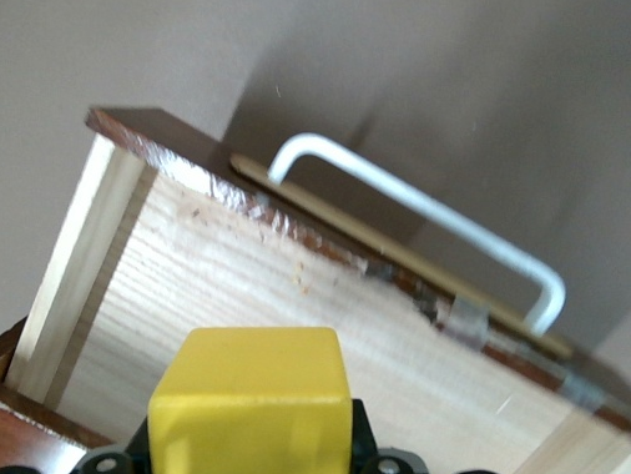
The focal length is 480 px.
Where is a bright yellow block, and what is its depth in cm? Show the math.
Location: (251, 408)
Opposite edges: (150, 437), (351, 437)
Span in pixels = 351 - 150 = 201 px
Actual span ≈ 4.9 cm
Distance = focal length * actual span / span in pixels = 480 * 4.9 / 201 = 11.7 cm
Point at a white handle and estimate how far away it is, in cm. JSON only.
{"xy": [307, 144], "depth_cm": 23.9}
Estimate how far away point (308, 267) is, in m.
0.292
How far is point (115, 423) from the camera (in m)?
0.344
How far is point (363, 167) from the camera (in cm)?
23.9
